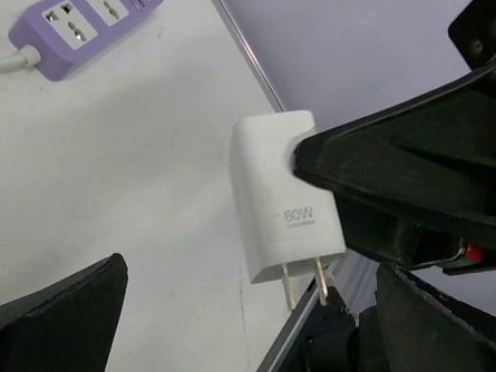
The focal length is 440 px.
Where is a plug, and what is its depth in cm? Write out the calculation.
Position in the image: (285, 198)
Edges: (268, 115), (300, 274)
Span in pixels = sqrt((300 - 268)^2 + (274 - 115)^2) = 162 px
True span ≈ 6.0 cm
Distance = focal length * true span / span in pixels = 440 * 6.0 / 162 = 16.3 cm
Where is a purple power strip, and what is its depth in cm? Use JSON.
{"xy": [91, 17], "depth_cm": 36.2}
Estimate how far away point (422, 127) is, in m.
0.16
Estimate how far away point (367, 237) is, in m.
0.21
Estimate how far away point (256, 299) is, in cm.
46.7
